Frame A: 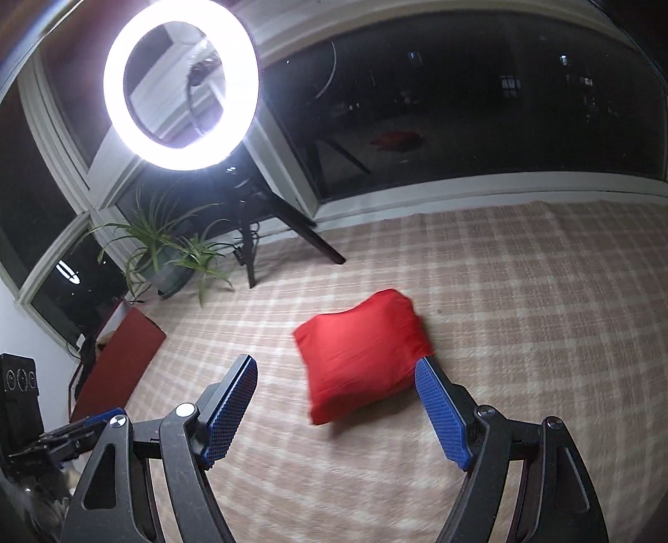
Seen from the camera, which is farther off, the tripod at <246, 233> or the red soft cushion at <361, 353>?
The tripod.
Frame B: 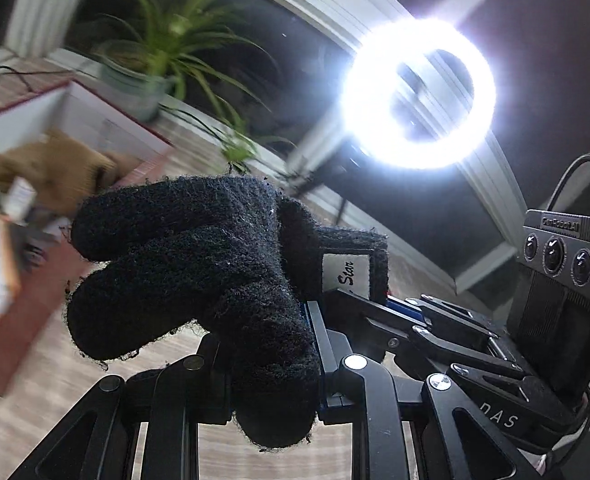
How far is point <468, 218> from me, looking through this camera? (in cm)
81.6cm.
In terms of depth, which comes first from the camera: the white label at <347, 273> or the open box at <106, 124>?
The white label.
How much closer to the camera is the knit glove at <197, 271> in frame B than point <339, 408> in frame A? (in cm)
13.0cm.
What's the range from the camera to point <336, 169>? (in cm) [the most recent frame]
50.2cm.
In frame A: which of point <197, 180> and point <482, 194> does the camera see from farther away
Point <197, 180>.
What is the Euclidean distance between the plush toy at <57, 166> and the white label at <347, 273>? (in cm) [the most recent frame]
24.4cm.
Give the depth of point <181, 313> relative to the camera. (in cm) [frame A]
48.5cm.
